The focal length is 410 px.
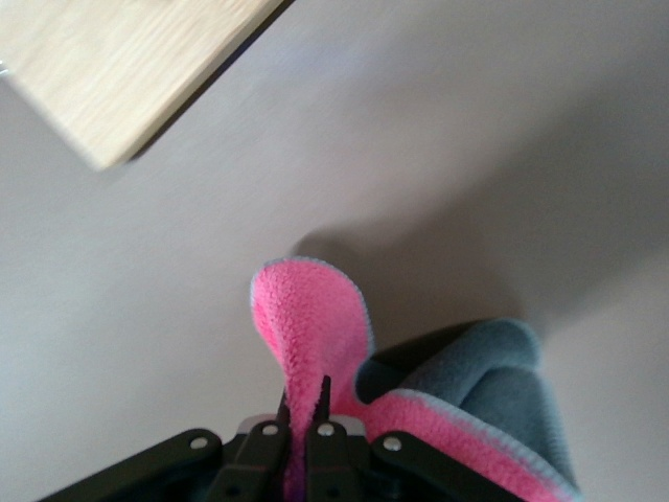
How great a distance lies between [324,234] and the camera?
0.210m

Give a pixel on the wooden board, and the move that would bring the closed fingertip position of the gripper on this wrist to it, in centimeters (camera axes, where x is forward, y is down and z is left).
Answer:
(125, 63), offset (1.2, -14.3, 8.2)

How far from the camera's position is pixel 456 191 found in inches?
7.66

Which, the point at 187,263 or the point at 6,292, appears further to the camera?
the point at 6,292

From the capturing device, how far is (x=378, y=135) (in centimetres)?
18.9

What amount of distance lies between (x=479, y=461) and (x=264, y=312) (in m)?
0.096

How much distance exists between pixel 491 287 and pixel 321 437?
133mm

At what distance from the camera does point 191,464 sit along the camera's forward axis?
101 millimetres

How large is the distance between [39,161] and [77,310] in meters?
0.091

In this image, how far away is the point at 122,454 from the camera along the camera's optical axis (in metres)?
0.293

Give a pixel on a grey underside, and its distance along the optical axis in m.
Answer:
[504,383], 0.192 m

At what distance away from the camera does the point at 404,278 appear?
0.702ft

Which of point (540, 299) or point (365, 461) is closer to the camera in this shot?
point (365, 461)

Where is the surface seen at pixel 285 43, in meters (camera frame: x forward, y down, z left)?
(0.179, -0.093, 0.023)

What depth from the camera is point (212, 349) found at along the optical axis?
0.247 m

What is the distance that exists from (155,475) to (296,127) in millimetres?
150

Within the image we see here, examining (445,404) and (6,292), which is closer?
(445,404)

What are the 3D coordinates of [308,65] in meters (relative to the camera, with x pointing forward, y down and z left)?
(0.181, -0.084, 0.013)

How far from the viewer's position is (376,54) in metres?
0.177
